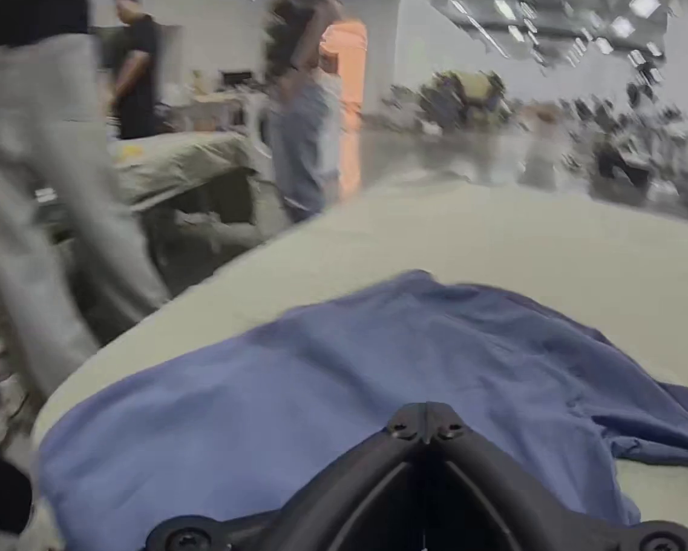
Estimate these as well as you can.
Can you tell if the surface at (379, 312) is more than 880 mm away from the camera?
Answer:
nope
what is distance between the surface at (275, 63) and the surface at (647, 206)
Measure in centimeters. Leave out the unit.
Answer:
336.7
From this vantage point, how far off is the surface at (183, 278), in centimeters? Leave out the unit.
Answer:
153.3
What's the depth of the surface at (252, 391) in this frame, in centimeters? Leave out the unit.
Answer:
30.7
